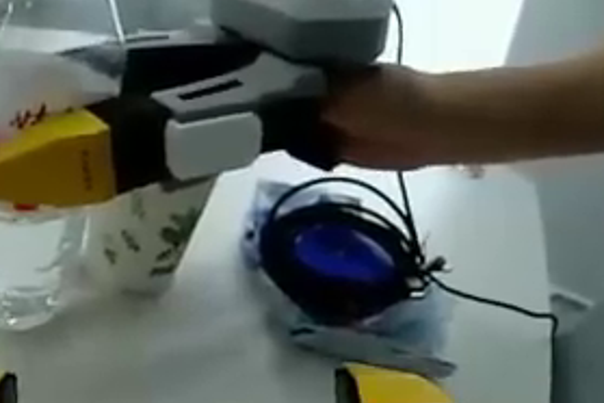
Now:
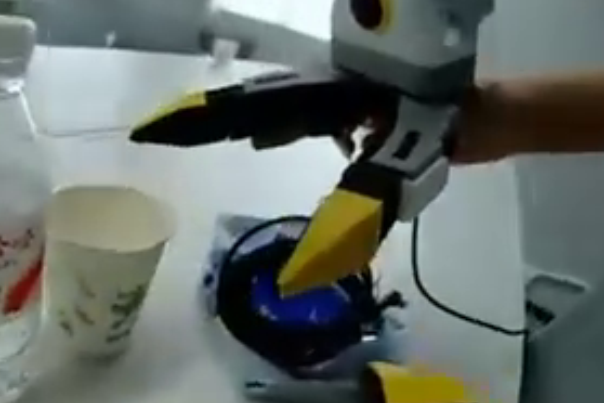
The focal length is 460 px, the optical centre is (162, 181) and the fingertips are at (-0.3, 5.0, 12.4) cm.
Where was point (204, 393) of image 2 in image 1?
[246, 337]
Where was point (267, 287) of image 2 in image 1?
[310, 242]
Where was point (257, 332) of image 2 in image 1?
[300, 283]
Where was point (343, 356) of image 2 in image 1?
[389, 313]
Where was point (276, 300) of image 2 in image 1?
[318, 254]
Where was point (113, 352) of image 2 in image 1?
[154, 288]
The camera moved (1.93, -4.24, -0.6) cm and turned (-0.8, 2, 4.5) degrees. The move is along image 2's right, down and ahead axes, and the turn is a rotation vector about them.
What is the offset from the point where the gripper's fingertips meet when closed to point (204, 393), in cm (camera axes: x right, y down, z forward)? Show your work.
In image 1: (246, 337)
Lens distortion: too large to triangulate
Depth by eye ≈ 23.9 cm
Right of the camera ≈ 2.3 cm
Down from the camera ≈ 11.9 cm
Offset = (right, down, depth) − fingertips = (2.3, 11.9, 23.9) − (-0.3, 5.0, 12.4) = (2.6, 6.9, 11.5) cm
Between the fingers? no
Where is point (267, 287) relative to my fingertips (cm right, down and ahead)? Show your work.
In image 1: (310, 242)
Lens distortion: small
Without the rotation = (310, 242) rotated by (0.8, -2, -4.5) degrees = (296, 224)
Disparity in y = 224 − 287 = -63 px
Pixels from centre = 224 − 181 = 43 px
Depth = (focal length × move down − pixels from centre × move ahead) / disparity = (460 × (-4.24) − 43 × (-0.6)) / (-63) = (-1950.4 − (-25.8)) / (-63) = -1924.6 / (-63) = 30.5 cm
Right of the camera ≈ 7.2 cm
Down from the camera ≈ 7.2 cm
Offset = (right, down, depth) − fingertips = (7.2, 7.2, 30.5) − (-0.3, 5.0, 12.4) = (7.5, 2.2, 18.1) cm
Between the fingers? no
